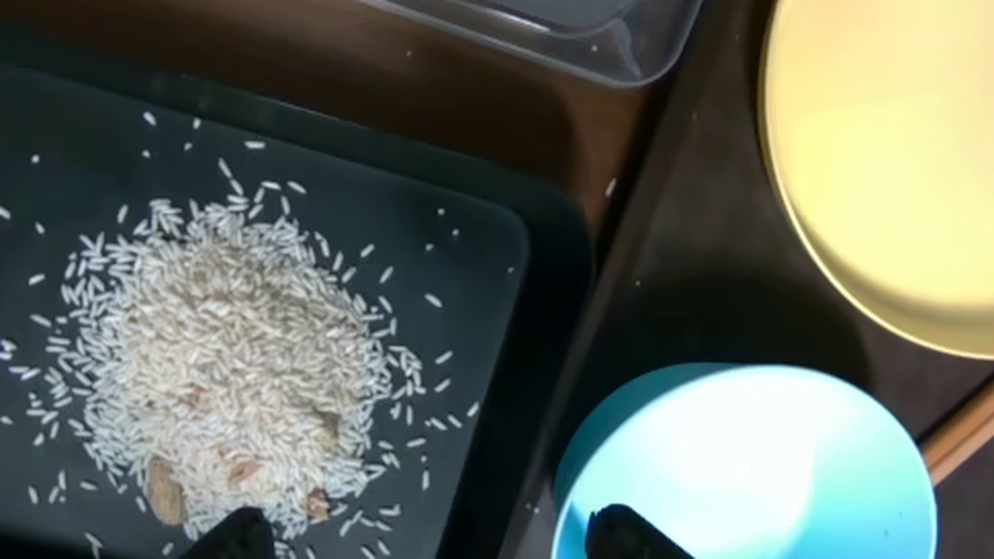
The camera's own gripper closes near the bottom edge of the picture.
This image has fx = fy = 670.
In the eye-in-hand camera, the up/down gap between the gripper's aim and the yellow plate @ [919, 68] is 4.7 centimeters up.
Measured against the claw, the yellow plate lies right.
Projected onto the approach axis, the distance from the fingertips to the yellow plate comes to 16.2 centimeters.
